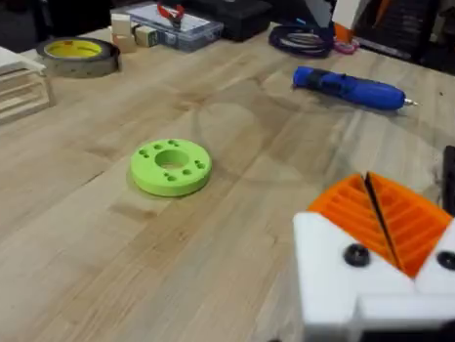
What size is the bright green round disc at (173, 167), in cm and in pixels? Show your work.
Real size ≈ 8.5 cm
Endpoints: (131, 167), (211, 167)
Size in the image = 211 - 131 = 80 px
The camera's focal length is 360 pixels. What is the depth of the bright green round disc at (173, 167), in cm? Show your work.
Depth = focal length × real size / size in the image = 360 × 8.5 / 80 = 38.2 cm
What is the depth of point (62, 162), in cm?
40.1
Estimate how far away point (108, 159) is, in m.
0.417
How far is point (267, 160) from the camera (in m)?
0.469
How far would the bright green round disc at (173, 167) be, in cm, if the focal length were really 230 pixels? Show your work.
Depth = focal length × real size / size in the image = 230 × 8.5 / 80 = 24.4 cm
